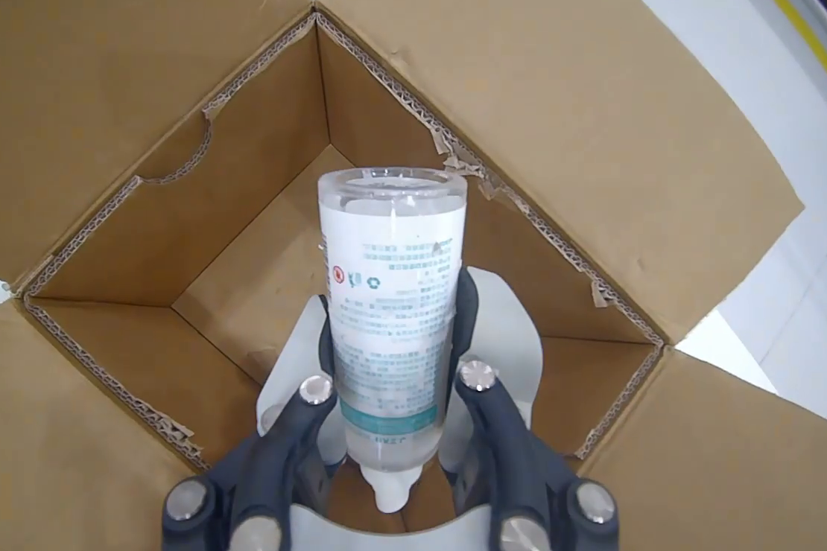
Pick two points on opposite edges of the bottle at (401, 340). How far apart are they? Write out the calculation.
Actual size ~ 3.5 cm
Endpoints: (332, 340), (450, 340)
Size in pixels = 450 - 332 = 118 px
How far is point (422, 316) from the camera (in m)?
0.101
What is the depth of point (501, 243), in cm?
27.4
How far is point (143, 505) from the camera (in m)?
0.163
